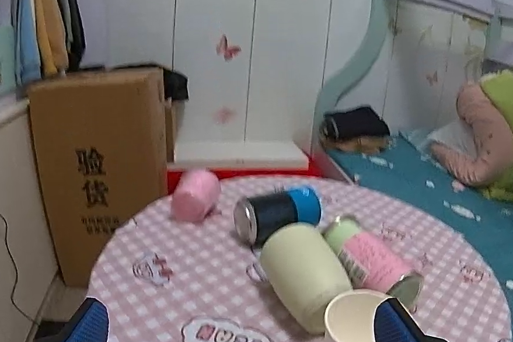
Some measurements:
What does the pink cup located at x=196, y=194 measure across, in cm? approximately 6.5 centimetres
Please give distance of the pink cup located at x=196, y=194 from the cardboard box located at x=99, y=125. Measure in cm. approximately 73.6 centimetres
